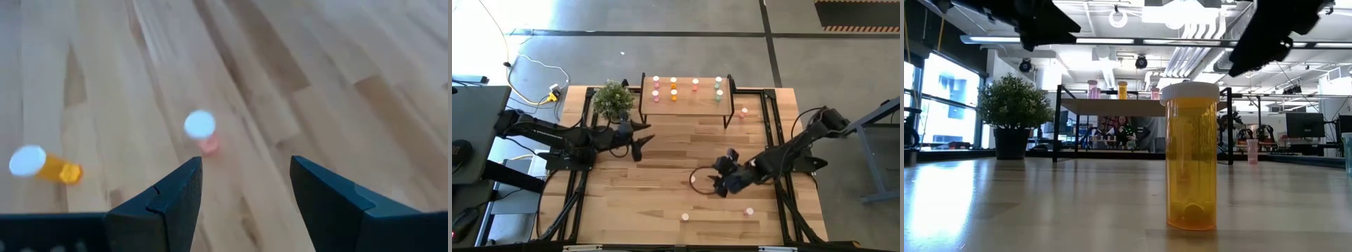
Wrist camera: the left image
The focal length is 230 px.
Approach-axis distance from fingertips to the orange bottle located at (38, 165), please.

3.5in

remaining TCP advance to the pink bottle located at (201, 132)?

3.5in

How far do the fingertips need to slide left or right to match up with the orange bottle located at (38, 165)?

7.4in left

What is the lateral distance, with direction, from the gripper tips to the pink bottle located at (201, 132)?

1.3in left

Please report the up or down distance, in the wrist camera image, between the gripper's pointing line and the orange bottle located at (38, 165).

2.0in down

